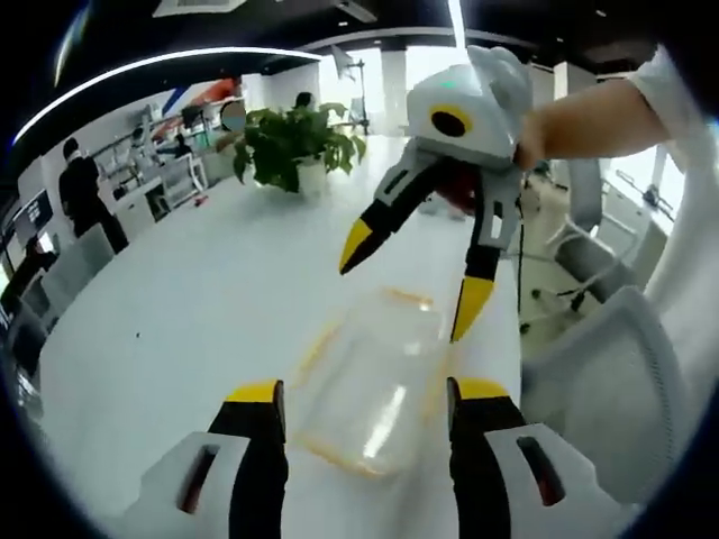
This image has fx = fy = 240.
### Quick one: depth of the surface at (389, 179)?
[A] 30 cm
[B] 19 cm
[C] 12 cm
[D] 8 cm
B

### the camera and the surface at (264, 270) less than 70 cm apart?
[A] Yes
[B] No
A

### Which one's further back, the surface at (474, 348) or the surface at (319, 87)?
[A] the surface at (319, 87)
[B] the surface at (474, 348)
A

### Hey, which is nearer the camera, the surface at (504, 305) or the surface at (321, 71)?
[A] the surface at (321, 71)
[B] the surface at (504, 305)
B

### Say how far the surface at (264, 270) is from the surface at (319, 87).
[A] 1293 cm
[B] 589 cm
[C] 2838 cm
B

